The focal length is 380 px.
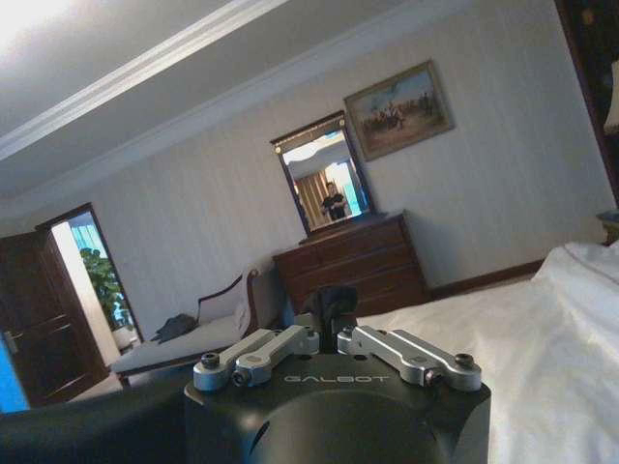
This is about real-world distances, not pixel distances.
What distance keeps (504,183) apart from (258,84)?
94.07 inches

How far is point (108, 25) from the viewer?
2.405 metres

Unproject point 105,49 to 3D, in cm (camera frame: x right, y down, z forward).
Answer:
(-139.0, -129.2, 262.8)

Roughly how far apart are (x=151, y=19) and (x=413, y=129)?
218.1 centimetres

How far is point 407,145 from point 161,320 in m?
3.264

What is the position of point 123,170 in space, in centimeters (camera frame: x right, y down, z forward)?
(-200.6, -70.4, 417.1)

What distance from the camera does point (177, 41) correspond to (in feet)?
9.006

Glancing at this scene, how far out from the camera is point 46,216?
4572mm

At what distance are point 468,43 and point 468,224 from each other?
4.956ft

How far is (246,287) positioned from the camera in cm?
314.4

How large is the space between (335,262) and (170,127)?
89.34 inches

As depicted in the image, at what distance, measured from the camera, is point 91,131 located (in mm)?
3499

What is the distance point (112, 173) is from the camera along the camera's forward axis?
4.218m

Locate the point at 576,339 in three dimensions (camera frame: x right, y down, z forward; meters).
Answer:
(0.688, 0.268, 0.948)

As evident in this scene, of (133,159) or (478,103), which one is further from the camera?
(133,159)

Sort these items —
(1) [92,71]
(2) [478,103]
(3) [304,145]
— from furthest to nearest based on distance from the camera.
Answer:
(3) [304,145], (2) [478,103], (1) [92,71]

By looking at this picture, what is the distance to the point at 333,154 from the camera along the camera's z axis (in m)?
3.488

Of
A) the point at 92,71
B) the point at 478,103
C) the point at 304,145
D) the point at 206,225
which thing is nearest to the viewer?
the point at 92,71

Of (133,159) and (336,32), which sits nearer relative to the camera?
(336,32)

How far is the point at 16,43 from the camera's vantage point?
7.584ft

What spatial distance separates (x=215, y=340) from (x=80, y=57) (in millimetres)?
2420

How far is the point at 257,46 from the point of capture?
3.025 m

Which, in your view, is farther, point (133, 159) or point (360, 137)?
point (133, 159)
